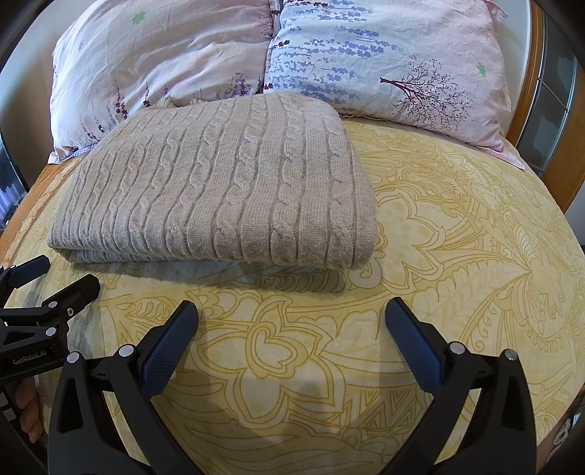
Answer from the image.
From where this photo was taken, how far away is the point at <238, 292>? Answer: 11.8 cm, roughly.
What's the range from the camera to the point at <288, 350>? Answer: 9.8 cm or so.
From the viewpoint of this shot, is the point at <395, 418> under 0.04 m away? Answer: nope
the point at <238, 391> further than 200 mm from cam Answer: nope
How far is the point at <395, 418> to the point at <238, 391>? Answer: Estimated: 7.6 cm.
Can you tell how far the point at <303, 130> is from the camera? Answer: I'd estimate 13.8 cm.
